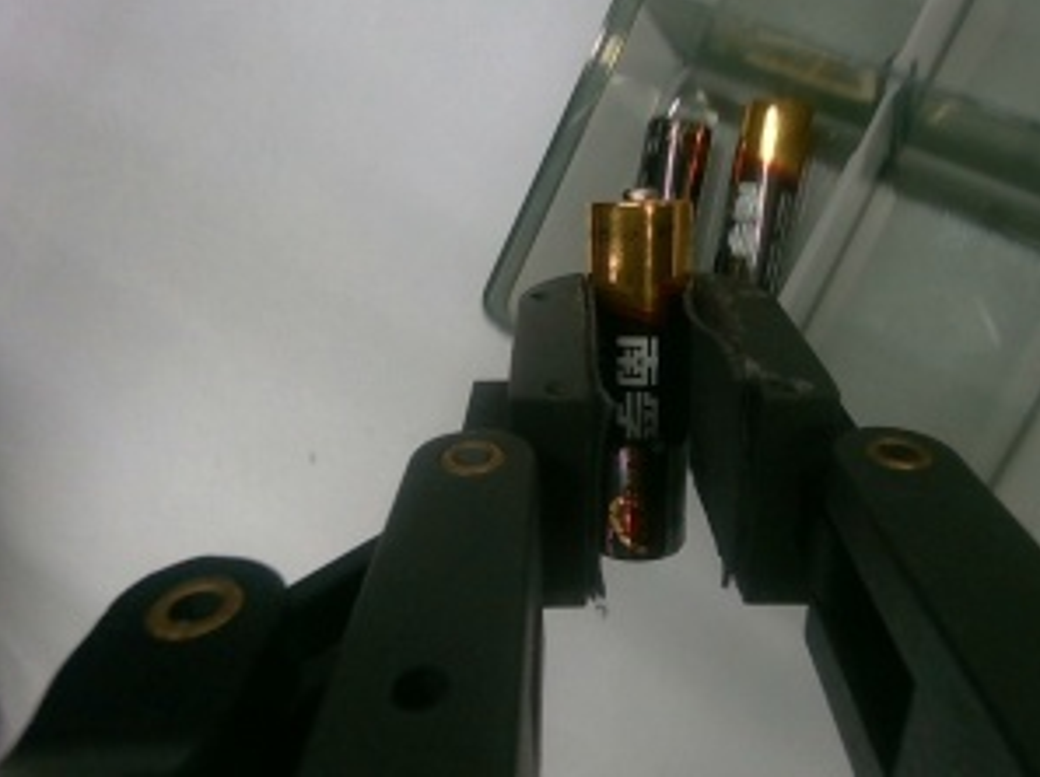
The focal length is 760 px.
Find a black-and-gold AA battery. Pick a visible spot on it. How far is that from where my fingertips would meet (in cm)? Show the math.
Where the fingertips would meet: at (643, 401), depth ~ 11.2 cm
Black-and-gold AA battery: at (772, 148), depth ~ 14.6 cm
Ahead = object depth - fingertip depth = 14.6 - 11.2 = 3.4 cm
Right of the fingertips ~ 2.7 cm
Down from the fingertips ~ -4.6 cm
Straight-line distance = sqrt(ahead**2 + right**2 + down**2) = sqrt(3.4**2 + 2.7**2 + (-4.6)**2) = 6.3 cm
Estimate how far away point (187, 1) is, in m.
0.219
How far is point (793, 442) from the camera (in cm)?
7.1
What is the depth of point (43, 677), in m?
0.240
